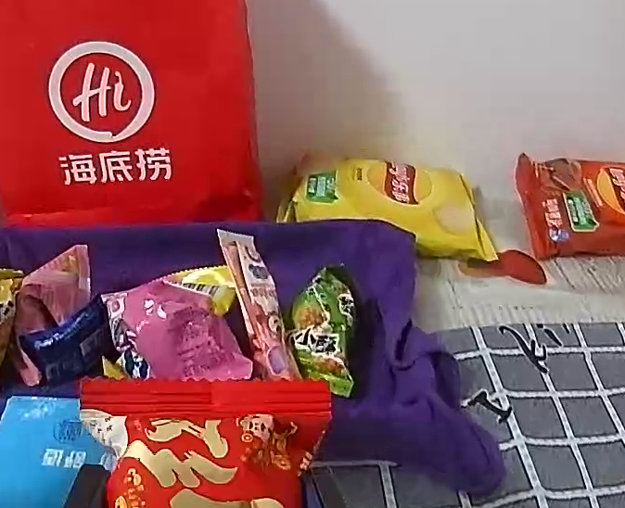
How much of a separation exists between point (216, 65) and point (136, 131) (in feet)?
0.274

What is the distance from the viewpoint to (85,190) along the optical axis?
0.450 metres

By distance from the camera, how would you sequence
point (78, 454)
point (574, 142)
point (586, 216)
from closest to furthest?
1. point (78, 454)
2. point (586, 216)
3. point (574, 142)

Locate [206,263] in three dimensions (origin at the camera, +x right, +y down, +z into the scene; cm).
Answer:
(-8.7, 0.8, 46.3)

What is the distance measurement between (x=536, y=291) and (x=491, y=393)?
14.2 cm

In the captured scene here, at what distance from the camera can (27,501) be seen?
0.697 feet

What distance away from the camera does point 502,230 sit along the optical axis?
0.544 m

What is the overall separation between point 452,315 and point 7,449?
12.55 inches

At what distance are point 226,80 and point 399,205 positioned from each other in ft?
0.599

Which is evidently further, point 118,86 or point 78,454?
point 118,86

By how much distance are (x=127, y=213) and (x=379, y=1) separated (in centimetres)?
29.6

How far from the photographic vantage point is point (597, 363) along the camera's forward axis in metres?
0.379

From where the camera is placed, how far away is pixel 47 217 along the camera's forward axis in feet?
1.511

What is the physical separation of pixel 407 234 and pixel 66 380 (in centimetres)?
27.5

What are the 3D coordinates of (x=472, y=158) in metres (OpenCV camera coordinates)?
(0.167, -0.101, 0.573)

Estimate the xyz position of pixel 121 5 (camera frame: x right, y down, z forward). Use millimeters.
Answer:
(-127, -183, 367)

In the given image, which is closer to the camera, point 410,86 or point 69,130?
point 69,130

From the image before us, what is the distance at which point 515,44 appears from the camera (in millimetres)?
512

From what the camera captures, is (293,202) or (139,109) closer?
(139,109)

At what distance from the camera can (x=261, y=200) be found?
47.7 cm

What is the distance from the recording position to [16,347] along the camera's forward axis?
0.347 m

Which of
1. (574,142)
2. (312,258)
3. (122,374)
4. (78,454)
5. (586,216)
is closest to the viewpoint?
(78,454)

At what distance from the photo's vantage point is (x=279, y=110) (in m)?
0.535
